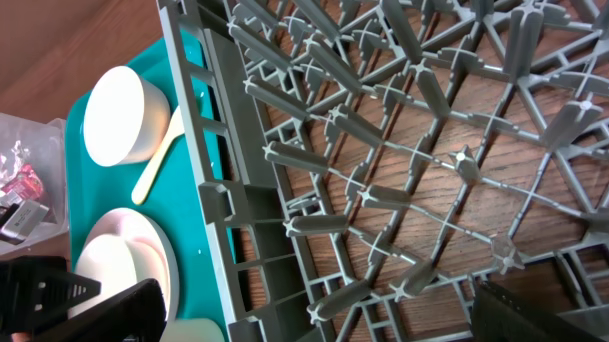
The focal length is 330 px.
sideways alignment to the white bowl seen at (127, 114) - 21.9 cm left
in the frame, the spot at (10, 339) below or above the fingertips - below
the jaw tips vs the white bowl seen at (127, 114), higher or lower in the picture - lower
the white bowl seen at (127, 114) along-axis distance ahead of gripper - 29.2 cm
